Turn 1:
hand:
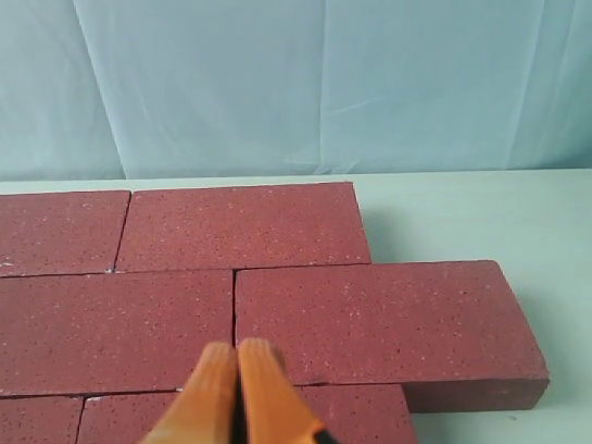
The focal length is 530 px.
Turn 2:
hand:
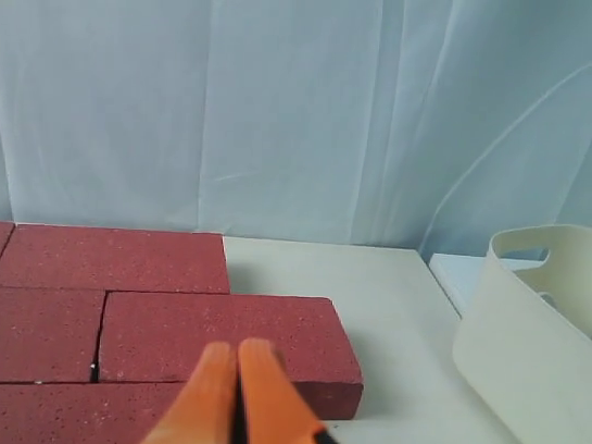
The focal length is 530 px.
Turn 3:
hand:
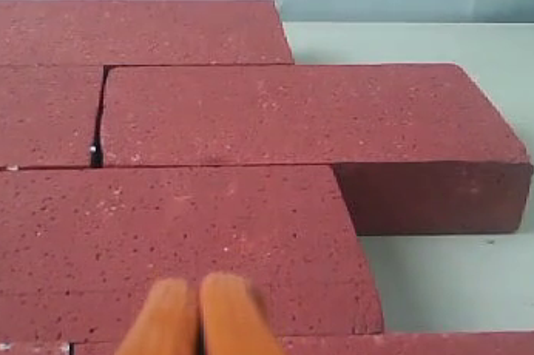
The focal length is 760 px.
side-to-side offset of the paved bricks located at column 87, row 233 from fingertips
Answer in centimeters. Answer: 5.2 to the left
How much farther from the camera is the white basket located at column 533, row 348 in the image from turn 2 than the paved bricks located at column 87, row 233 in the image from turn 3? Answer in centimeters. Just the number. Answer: 10.5
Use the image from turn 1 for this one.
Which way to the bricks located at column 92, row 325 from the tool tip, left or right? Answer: left
